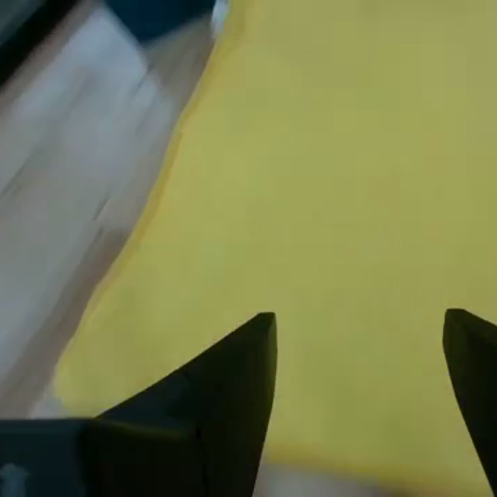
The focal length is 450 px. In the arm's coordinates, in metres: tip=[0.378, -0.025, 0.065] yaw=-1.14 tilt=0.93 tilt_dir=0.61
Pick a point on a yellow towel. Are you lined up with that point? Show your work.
Yellow towel: at (341, 214)
Where the gripper would land if lowered straight down: (388, 402)
Gap right in the image: about -0.015 m
Gap up in the image: about 0.089 m
Image right, in the arm's axes = (cos(yaw), sin(yaw)) = (cos(-1.14), sin(-1.14)) = (0.418, -0.909)
Image up, in the arm's axes = (-sin(yaw), cos(yaw)) = (0.909, 0.418)
Move = gap right * image right + gap up * image up = -0.015 * (0.418, -0.909) + 0.089 * (0.909, 0.418) = (0.075, 0.051) m
Target = tip + move = (0.378, -0.025) + (0.075, 0.051) = (0.453, 0.026) m
Distance to move = sqrt(0.075^2 + 0.051^2) = 0.091 m
Lined up (within 0.02 m)? 0.091 >= 0.02, so no
